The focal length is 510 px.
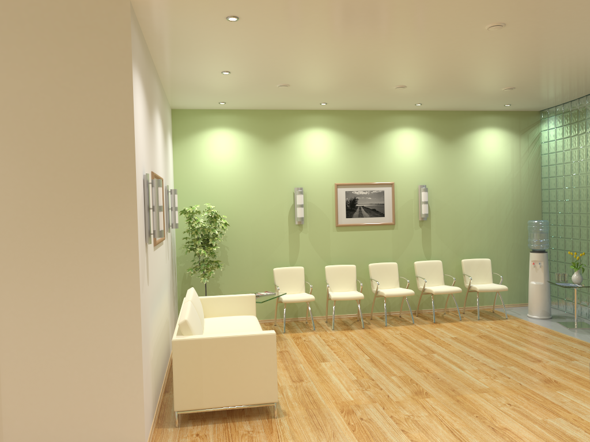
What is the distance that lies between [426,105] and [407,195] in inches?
57.9

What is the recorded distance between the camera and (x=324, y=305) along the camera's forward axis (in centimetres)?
821

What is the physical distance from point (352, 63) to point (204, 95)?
2.29m

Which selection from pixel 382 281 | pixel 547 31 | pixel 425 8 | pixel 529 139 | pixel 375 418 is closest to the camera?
pixel 425 8

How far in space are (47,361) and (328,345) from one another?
378 centimetres

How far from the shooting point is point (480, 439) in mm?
3895

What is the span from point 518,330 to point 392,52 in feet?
14.4

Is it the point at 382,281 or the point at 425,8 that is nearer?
the point at 425,8

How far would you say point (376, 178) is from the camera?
8305 mm

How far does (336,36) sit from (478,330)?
4.69 metres

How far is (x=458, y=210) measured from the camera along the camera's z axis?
856 centimetres

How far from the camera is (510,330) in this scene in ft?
23.5

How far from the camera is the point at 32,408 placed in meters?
3.66

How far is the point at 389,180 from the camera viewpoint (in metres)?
8.35

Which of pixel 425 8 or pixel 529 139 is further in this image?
pixel 529 139

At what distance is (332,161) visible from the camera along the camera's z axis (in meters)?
8.18

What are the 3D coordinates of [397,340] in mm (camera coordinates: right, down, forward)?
(1370, 1593, 6808)

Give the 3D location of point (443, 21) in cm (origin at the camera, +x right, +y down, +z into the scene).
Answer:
(126, -169, 432)

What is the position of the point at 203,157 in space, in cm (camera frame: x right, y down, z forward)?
(-141, -97, 784)

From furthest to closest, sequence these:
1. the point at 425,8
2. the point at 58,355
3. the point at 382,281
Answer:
1. the point at 382,281
2. the point at 425,8
3. the point at 58,355

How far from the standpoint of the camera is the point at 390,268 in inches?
323

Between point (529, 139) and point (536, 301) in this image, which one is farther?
point (529, 139)

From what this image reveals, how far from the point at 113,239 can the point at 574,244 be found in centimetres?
710
